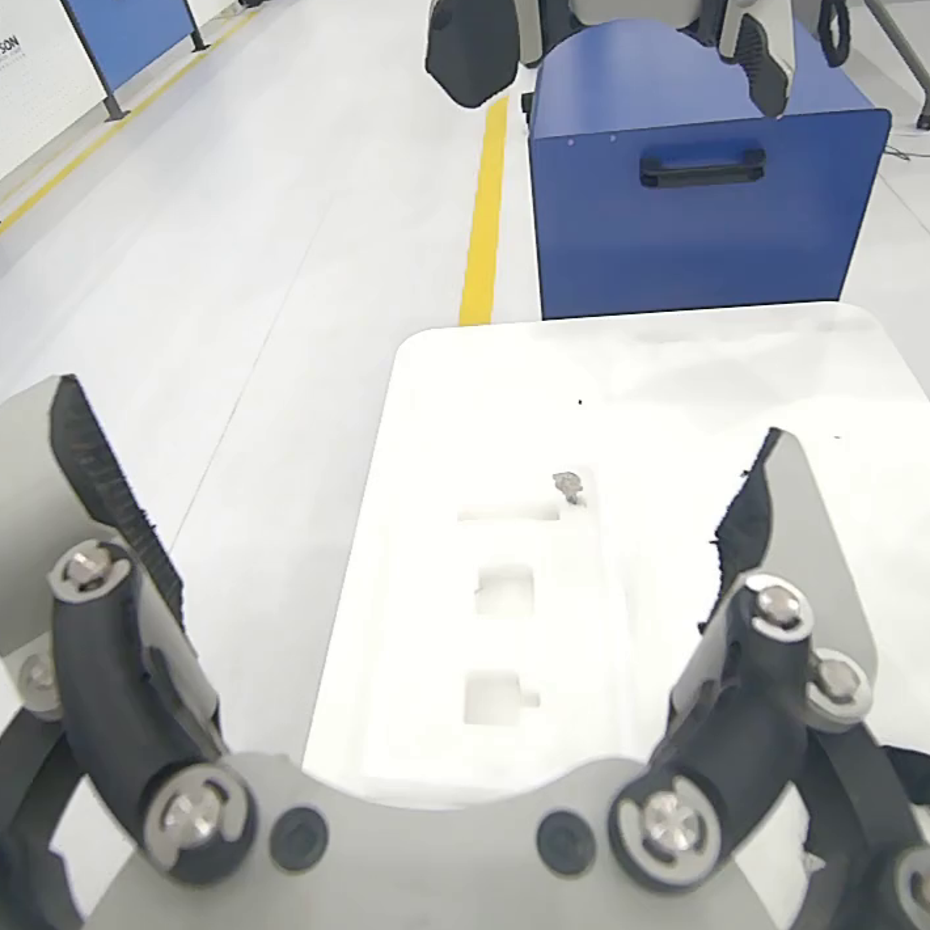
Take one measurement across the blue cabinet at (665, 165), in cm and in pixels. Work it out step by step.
Actual span ≈ 40.7 cm
Edges: (530, 174), (883, 151)
Apparent span = √((883 − 530)² + (174 − 151)²) = 354 px
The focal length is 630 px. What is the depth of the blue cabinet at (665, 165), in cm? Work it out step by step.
Depth = focal length × actual span ÷ apparent span = 630 × 40.7 ÷ 354 = 72.4 cm
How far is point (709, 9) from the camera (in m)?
0.246
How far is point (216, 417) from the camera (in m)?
1.740
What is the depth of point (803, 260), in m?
0.805
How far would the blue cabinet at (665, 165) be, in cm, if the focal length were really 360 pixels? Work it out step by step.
Depth = focal length × actual span ÷ apparent span = 360 × 40.7 ÷ 354 = 41.4 cm
